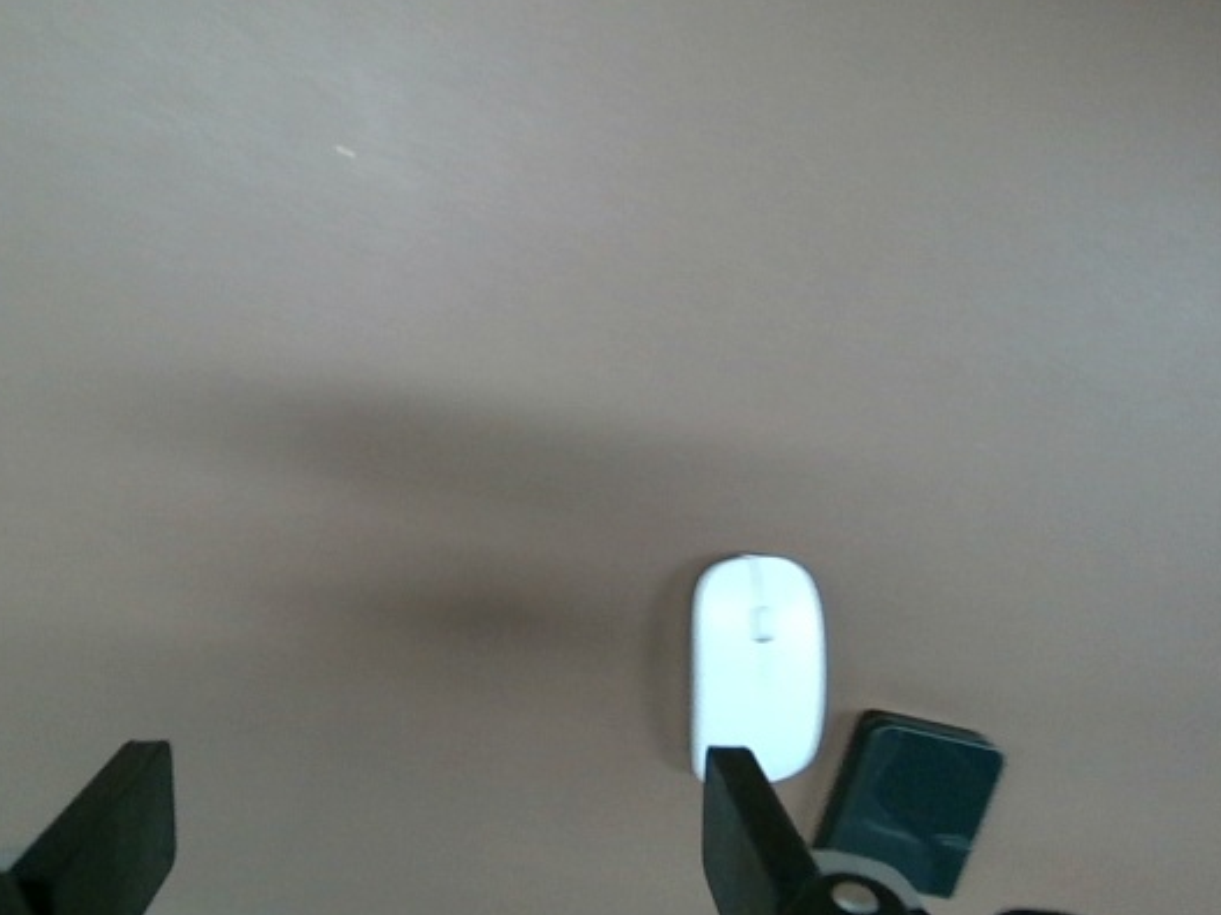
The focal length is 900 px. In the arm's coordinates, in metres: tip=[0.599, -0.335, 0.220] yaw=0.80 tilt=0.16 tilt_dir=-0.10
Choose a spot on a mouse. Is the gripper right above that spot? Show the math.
Mouse: pixel (757, 663)
Spot straight below the gripper: (419, 458)
Offset right in the image ≈ 0.147 m
Offset up in the image ≈ -0.094 m
Image right, in the arm's axes = (cos(yaw), sin(yaw)) = (cos(0.80), sin(0.80)) = (0.697, 0.717)
Image up, in the arm's axes = (-sin(yaw), cos(yaw)) = (-0.717, 0.697)
Move = offset right × image right + offset up × image up = 0.147 × (0.697, 0.717) + (-0.094) × (-0.717, 0.697) = (0.170, 0.040) m
New position = tip + move = (0.599, -0.335) + (0.170, 0.040) = (0.769, -0.295) m
Length of the move = √(0.170² + 0.040²) = 0.175 m
Lined up (within 0.02 m)? 0.175 ≥ 0.02, so no
